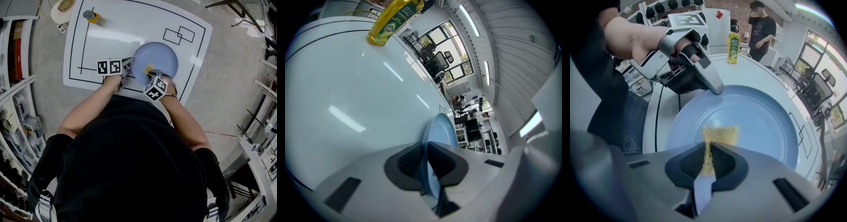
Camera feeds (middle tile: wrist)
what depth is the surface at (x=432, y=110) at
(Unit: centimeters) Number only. 23.7
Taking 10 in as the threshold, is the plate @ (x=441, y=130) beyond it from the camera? no
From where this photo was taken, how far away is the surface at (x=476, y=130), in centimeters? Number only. 190.6
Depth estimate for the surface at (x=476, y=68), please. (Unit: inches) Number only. 119.6
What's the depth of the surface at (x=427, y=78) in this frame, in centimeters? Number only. 31.3
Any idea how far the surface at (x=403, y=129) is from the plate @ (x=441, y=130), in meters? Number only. 0.146
